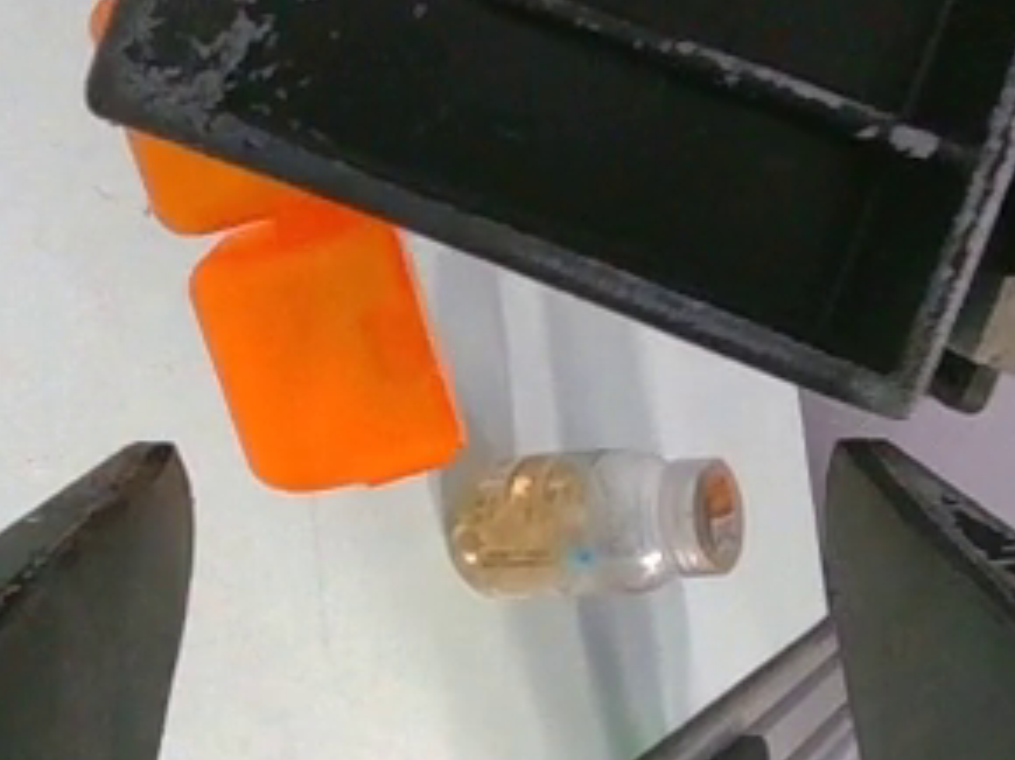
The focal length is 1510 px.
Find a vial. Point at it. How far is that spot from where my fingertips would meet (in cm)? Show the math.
Where the fingertips would meet: at (505, 476), depth ≈ 14.9 cm
Vial: at (600, 523), depth ≈ 50.5 cm
Ahead = object depth − fingertip depth = 50.5 − 14.9 = 35.6 cm
Right of the fingertips ≈ 2.8 cm
Down from the fingertips ≈ 6.2 cm
Distance = √(ahead² + right² + down²) = √(35.6² + 2.8² + 6.2²) = 36.2 cm
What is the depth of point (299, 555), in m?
0.464
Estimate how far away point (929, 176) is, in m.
0.134
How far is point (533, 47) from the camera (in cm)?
13.8
